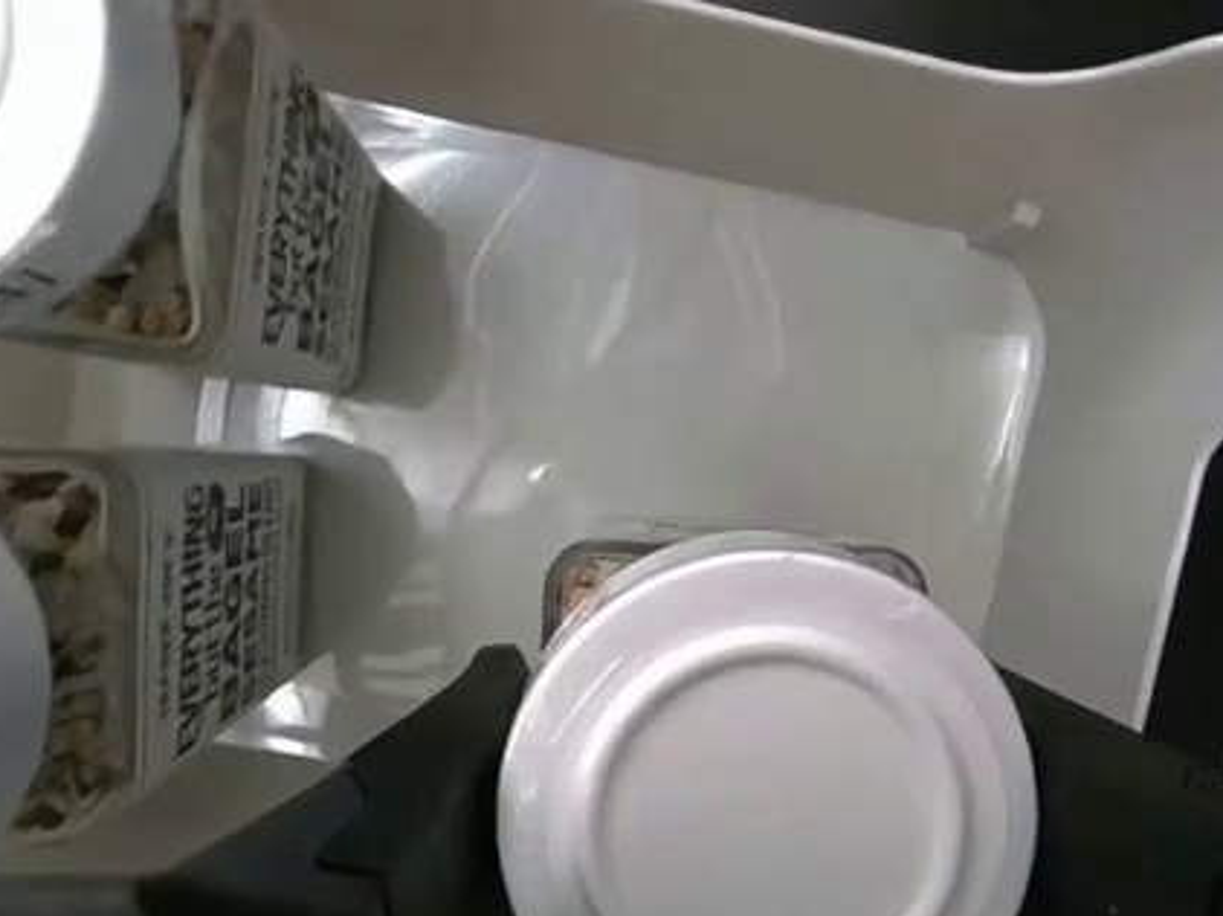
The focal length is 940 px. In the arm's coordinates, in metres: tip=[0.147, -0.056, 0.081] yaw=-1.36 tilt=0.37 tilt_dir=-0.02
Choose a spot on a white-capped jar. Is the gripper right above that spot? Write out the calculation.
White-capped jar: at (763, 821)
Where the gripper would land: (727, 694)
Error right in the picture ≈ -0.003 m
Error up in the picture ≈ -0.003 m
Picture right, in the arm's axes = (cos(yaw), sin(yaw)) = (cos(-1.36), sin(-1.36)) = (0.209, -0.978)
Picture up, in the arm's axes = (-sin(yaw), cos(yaw)) = (0.978, 0.209)
Move = error right × picture right + error up × picture up = -0.003 × (0.209, -0.978) + (-0.003) × (0.978, 0.209) = (-0.004, 0.002) m
New position = tip + move = (0.147, -0.056) + (-0.004, 0.002) = (0.143, -0.054) m
Distance to move = √((-0.004)² + 0.002²) = 0.004 m
Lined up (within 0.02 m)? 0.004 < 0.02, so yes
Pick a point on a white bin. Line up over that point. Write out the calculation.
White bin: at (1209, 346)
Where the gripper would land: (727, 694)
Error right in the picture ≈ 0.077 m
Error up in the picture ≈ 0.047 m
Picture right, in the arm's axes = (cos(yaw), sin(yaw)) = (cos(-1.36), sin(-1.36)) = (0.209, -0.978)
Picture up, in the arm's axes = (-sin(yaw), cos(yaw)) = (0.978, 0.209)
Move = error right × picture right + error up × picture up = 0.077 × (0.209, -0.978) + 0.047 × (0.978, 0.209) = (0.062, -0.065) m
New position = tip + move = (0.147, -0.056) + (0.062, -0.065) = (0.209, -0.121) m
Distance to move = √(0.062² + (-0.065)²) = 0.090 m
Already lined up (within 0.02 m)? 0.090 ≥ 0.02, so no
